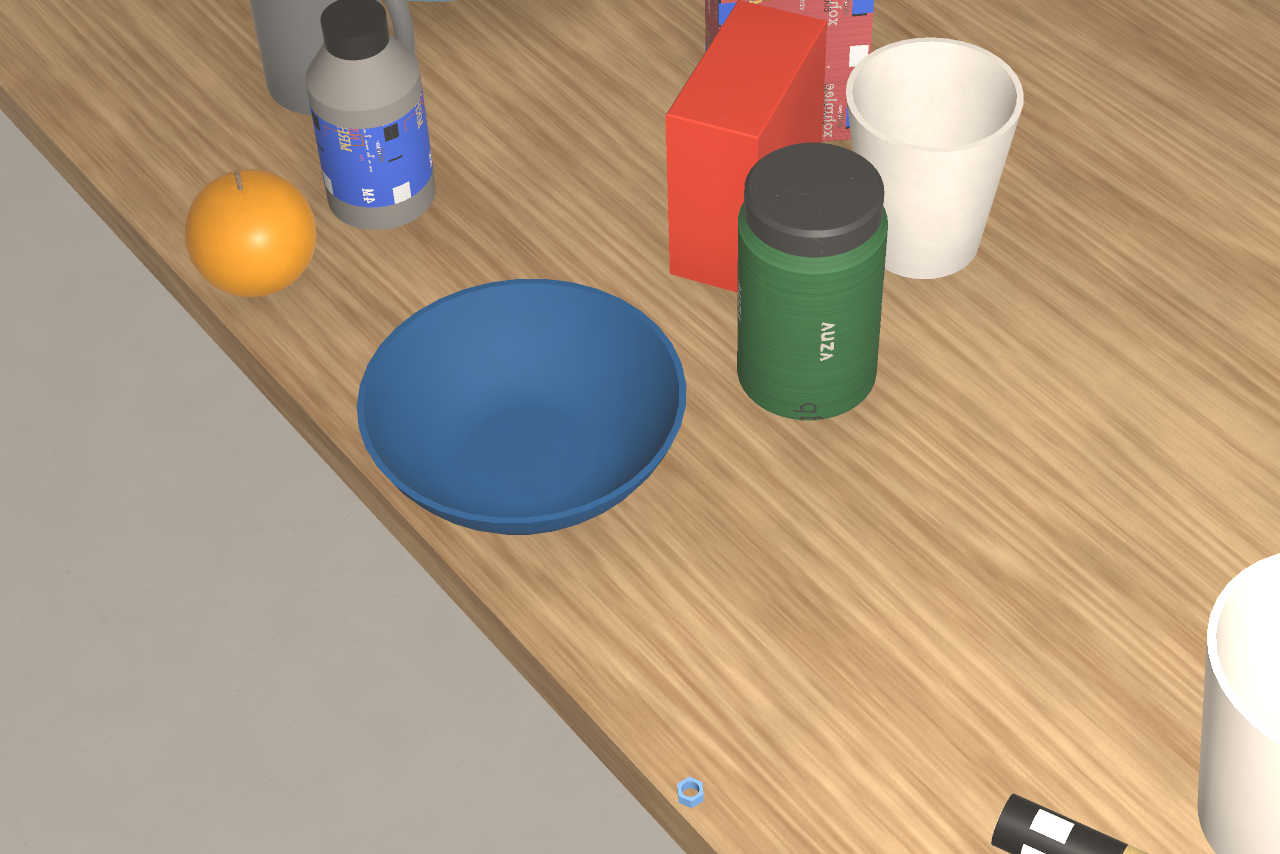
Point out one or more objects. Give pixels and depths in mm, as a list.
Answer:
- cup (935, 114): 1014 mm
- bottle (369, 119): 996 mm

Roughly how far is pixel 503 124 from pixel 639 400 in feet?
0.717

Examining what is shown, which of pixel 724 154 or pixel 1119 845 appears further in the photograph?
pixel 724 154

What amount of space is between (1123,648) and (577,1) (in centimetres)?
48.7

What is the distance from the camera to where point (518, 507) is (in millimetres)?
925

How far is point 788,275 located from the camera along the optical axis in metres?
0.886

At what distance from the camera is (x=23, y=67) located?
44.80 inches

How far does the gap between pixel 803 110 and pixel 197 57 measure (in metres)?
0.345

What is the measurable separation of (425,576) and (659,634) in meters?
1.028

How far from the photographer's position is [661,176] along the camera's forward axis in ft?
3.500

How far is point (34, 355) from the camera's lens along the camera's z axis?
2083 mm

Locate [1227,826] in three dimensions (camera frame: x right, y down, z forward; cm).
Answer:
(21.4, 14.5, 78.6)

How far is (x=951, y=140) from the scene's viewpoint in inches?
40.16

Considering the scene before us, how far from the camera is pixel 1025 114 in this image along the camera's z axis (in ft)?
3.574

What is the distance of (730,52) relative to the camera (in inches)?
38.32

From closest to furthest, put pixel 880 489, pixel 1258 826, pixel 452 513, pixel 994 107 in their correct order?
pixel 1258 826 < pixel 452 513 < pixel 880 489 < pixel 994 107

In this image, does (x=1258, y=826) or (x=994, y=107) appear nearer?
(x=1258, y=826)

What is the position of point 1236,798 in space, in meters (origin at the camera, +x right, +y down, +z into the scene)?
(0.211, 0.132, 0.765)
